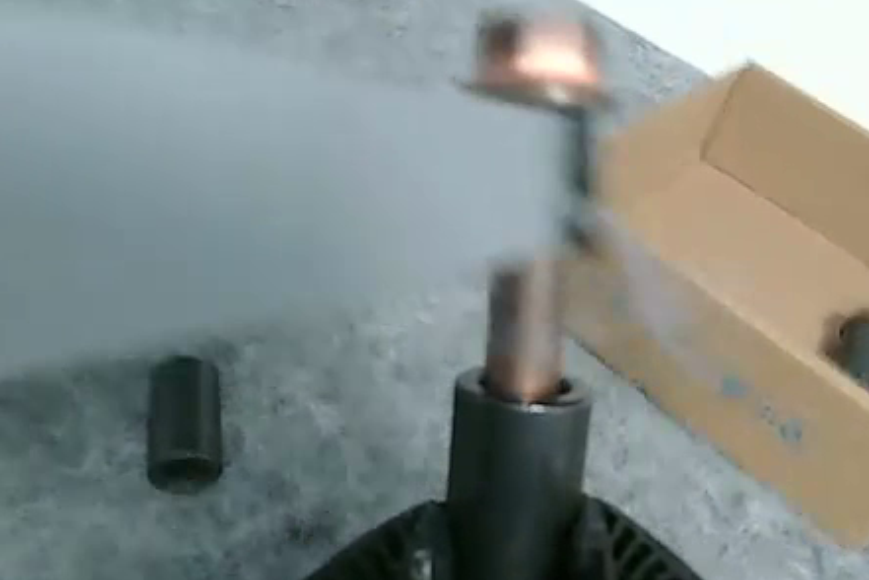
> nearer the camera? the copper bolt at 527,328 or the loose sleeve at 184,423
The copper bolt.
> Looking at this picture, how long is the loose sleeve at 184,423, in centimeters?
3.8 centimeters.
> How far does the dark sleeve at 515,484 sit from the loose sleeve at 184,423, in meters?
0.151 meters.
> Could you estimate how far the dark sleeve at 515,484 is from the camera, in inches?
4.2 inches.
